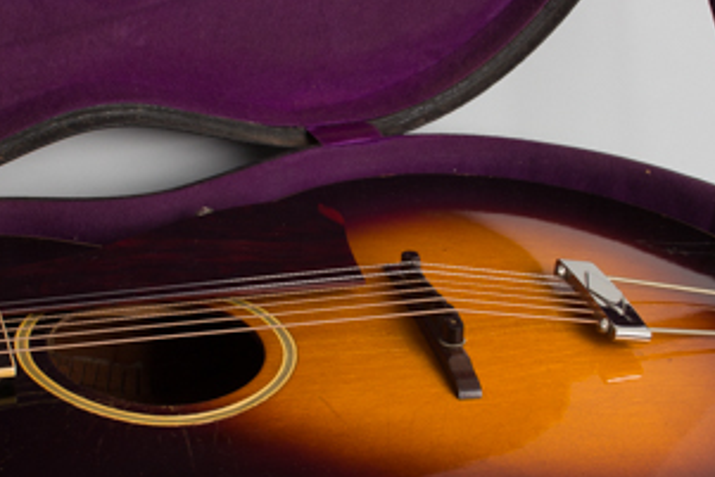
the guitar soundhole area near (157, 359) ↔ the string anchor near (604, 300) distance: 0.200 meters
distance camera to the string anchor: 0.767 meters
